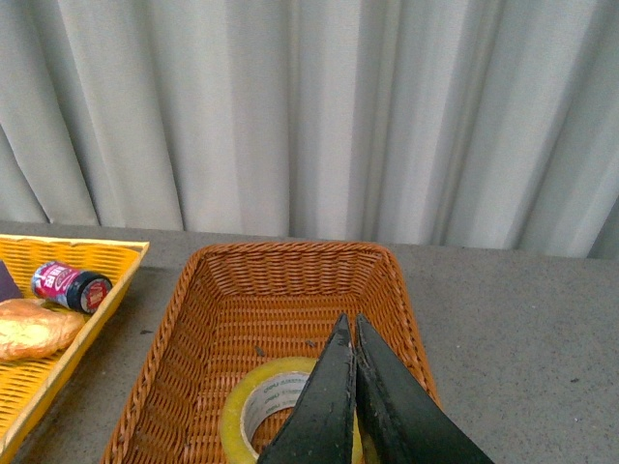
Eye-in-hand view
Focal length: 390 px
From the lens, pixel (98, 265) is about 49cm away.
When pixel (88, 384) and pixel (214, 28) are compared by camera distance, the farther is pixel (214, 28).
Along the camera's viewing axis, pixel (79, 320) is 42cm out.
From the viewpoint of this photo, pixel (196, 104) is 52cm away.
